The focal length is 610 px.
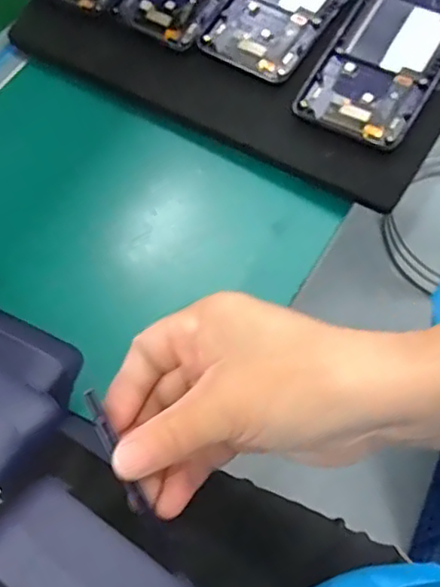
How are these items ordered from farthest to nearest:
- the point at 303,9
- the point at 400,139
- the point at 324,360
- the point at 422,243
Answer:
1. the point at 422,243
2. the point at 303,9
3. the point at 400,139
4. the point at 324,360

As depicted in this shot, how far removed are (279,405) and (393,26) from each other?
374 millimetres

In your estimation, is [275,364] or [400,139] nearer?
[275,364]

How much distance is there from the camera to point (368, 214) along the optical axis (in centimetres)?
137.4

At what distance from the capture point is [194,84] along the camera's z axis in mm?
491

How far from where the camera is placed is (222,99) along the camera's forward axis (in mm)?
483

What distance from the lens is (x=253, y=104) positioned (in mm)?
476

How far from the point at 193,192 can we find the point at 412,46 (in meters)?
0.189

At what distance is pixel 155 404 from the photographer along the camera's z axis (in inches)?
10.36

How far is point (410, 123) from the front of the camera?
452 millimetres

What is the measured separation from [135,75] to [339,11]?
161 mm

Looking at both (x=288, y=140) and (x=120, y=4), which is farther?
(x=120, y=4)

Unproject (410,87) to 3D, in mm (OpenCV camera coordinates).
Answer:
(133, -142, 466)

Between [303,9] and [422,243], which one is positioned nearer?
[303,9]

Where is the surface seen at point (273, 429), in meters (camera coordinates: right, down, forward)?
(0.019, 0.050, 0.218)

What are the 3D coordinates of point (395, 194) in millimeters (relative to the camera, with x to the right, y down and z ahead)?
(119, -65, 442)

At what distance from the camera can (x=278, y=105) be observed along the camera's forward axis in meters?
0.473

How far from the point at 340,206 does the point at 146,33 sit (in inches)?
8.30

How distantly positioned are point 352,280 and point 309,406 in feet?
3.931

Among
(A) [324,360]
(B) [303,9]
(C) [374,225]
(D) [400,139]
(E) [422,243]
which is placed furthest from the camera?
(E) [422,243]

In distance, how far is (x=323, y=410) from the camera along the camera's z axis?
0.217 metres

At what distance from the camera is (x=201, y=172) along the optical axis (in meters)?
0.470

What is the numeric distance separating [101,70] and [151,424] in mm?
356
